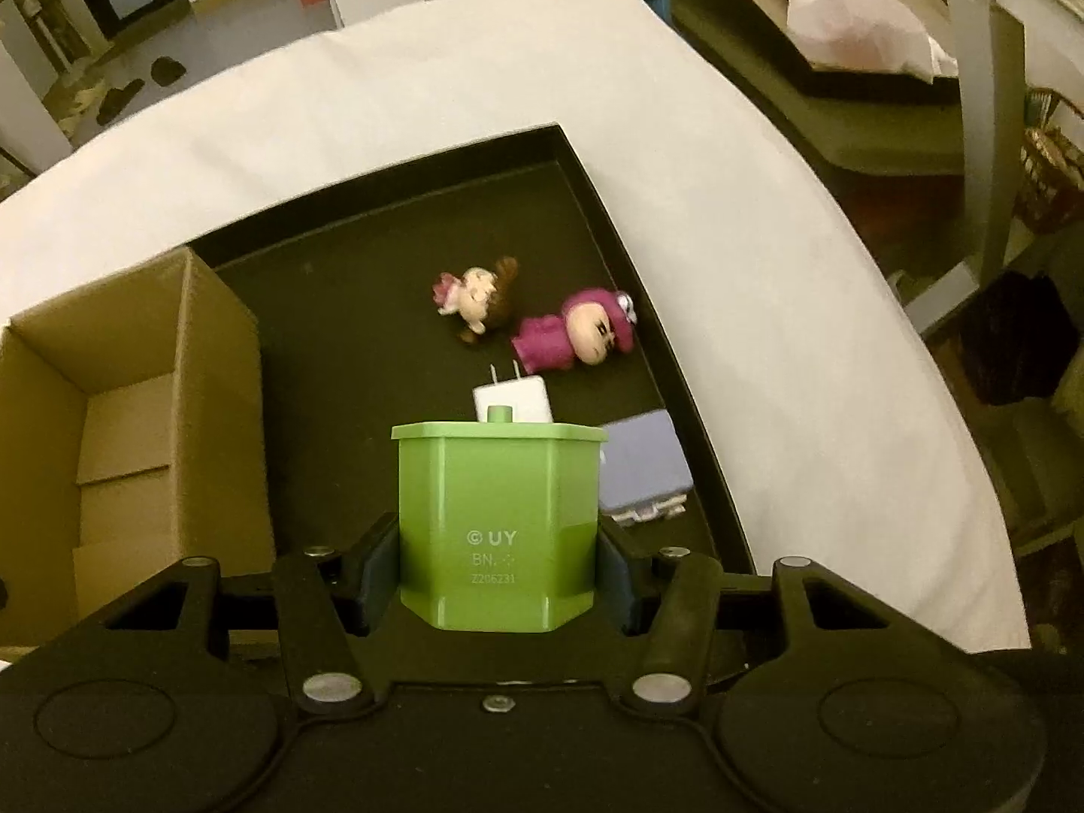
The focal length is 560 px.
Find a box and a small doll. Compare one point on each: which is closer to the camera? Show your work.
Box: pixel (497, 497), depth ≈ 11.1 cm
Small doll: pixel (480, 297), depth ≈ 28.6 cm
Compare the depths: 11.1 < 28.6
Closer to the camera: box
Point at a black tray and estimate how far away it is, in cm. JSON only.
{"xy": [338, 270], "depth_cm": 34.1}
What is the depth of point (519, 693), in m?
0.06
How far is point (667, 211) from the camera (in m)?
0.33
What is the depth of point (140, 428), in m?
0.29
